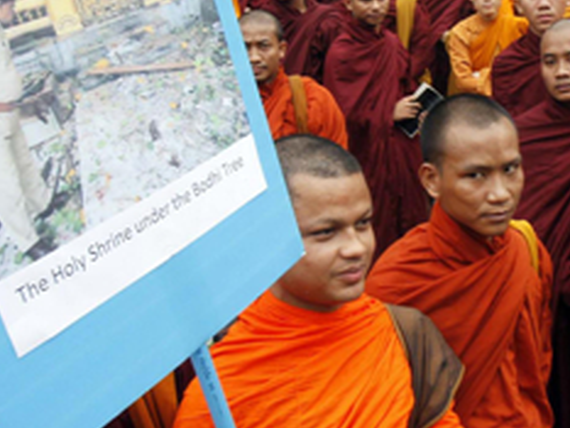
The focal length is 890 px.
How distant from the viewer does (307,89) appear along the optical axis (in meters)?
4.96

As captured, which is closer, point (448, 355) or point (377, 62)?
point (448, 355)

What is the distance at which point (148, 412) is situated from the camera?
2581mm

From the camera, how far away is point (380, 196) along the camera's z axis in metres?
5.74

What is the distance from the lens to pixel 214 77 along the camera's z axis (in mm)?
1313

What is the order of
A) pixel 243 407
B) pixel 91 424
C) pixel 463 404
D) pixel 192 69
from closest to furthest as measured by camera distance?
pixel 91 424
pixel 192 69
pixel 243 407
pixel 463 404

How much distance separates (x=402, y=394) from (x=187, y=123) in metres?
0.98

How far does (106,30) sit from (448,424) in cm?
134

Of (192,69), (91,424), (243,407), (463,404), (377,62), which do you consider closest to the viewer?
(91,424)

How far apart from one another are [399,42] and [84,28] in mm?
5353

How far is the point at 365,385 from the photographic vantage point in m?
1.94

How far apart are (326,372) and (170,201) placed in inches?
33.1

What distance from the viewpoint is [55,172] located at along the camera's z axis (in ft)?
3.55

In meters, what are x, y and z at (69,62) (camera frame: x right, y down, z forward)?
(-0.25, -0.18, 1.11)

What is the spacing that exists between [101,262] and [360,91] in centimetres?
495

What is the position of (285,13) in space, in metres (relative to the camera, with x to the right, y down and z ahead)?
(0.01, -1.56, 7.01)

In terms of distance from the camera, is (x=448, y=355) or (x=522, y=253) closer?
(x=448, y=355)

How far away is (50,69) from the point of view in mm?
1085

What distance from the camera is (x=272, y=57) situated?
15.8 feet

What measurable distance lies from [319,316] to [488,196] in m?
0.74

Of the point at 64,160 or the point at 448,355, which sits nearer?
the point at 64,160

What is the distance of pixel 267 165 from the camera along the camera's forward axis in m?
1.39

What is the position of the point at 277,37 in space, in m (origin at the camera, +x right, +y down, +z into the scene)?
(-0.03, -0.96, 4.91)
